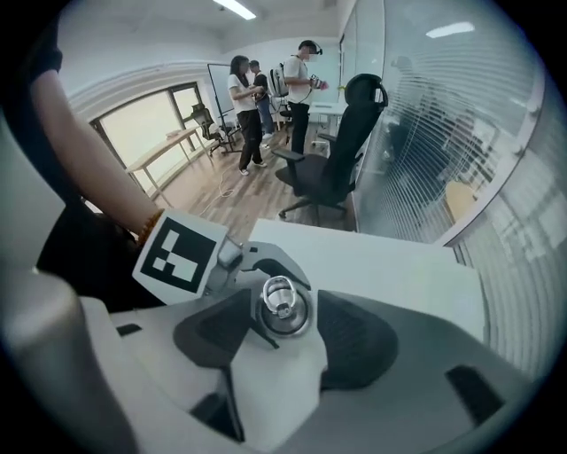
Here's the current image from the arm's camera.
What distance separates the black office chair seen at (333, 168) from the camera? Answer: Approximately 0.70 m.
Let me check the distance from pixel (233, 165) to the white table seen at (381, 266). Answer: About 2.58 m.
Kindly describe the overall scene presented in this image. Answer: A gripper with dark fingers is positioned around a shiny metallic object above a white surface, with a person's arm and a black-and-white square marker to the left. In the background, three people stand on a wood-patterned floor among black office chairs and tables. A glass partition with horizontal blinds runs along the right side of the room.
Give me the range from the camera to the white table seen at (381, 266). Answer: About 0.25 m.
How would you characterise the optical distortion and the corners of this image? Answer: The image exhibits strong fisheye distortion, and its corners are darkened to black.
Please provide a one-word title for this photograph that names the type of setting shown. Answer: Office
